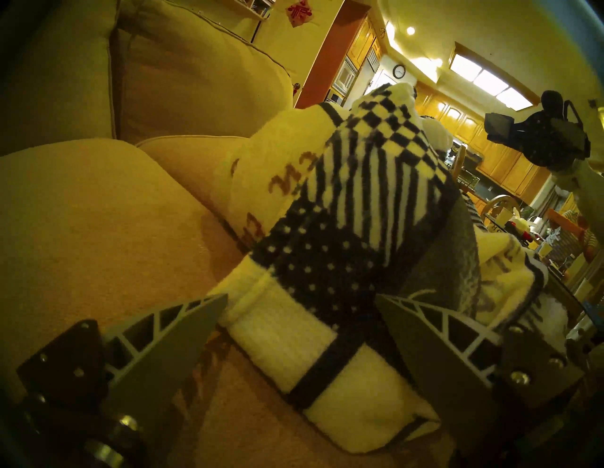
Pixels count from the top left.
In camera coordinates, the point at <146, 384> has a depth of 0.2 feet.
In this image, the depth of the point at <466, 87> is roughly 12.7 feet.
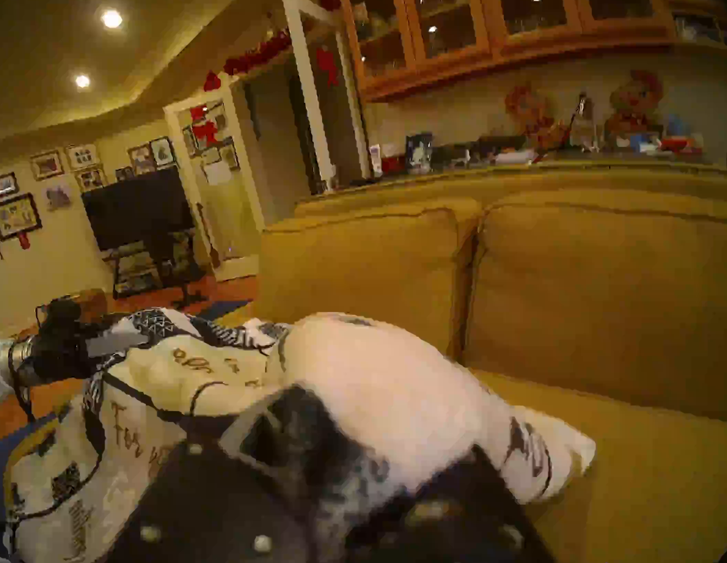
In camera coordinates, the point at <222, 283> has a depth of 12.2 feet.
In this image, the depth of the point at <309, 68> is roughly 6.0 feet.
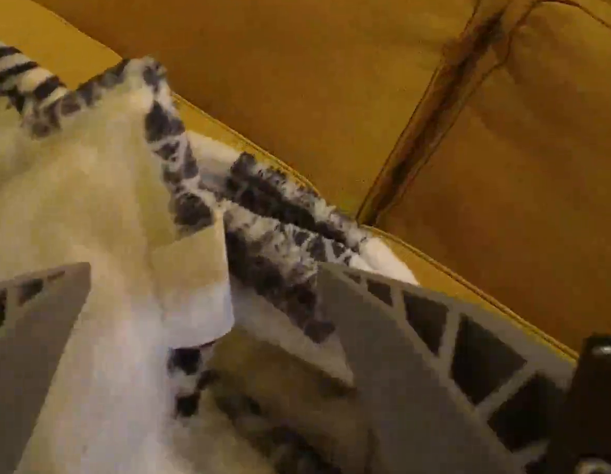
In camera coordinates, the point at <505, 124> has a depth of 1.7 feet.
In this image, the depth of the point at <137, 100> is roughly 0.4 feet.
